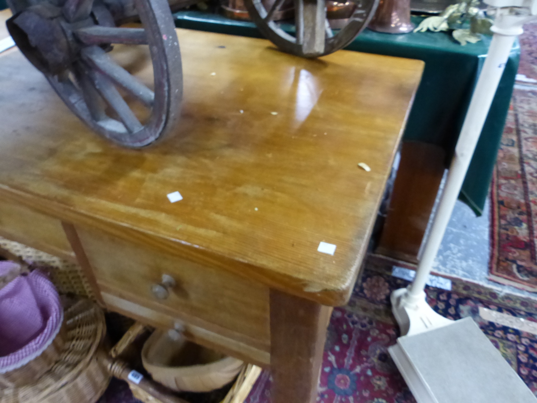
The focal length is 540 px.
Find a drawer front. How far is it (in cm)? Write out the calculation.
Position in the image: (188, 293)
Edge pixels: (81, 244), (268, 323)
Apparent size = √((268 − 81)² + (323 − 244)²) = 203 px
True size ≈ 38.0 cm
Distance = focal length × true size / apparent size = 540 × 38.0 / 203 = 101.1 cm
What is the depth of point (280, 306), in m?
0.910
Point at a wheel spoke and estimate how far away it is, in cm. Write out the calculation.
Position in the image: (111, 35)
Edge pixels: (75, 34), (146, 38)
Apparent size = √((146 − 75)² + (38 − 34)²) = 71 px
True size ≈ 12.7 cm
Distance = focal length × true size / apparent size = 540 × 12.7 / 71 = 96.6 cm
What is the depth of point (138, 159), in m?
1.017
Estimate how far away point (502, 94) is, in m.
1.381
